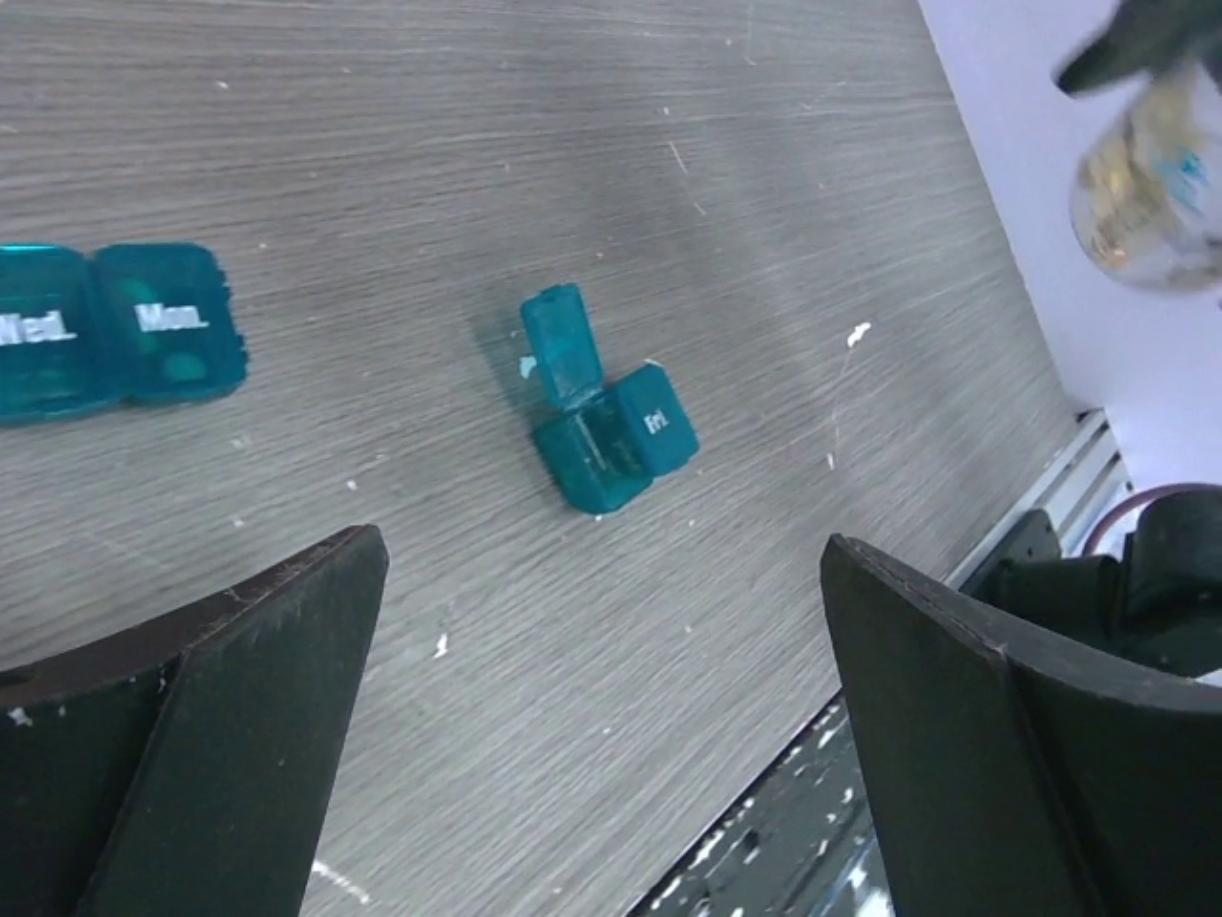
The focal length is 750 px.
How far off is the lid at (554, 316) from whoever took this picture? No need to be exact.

25 centimetres.

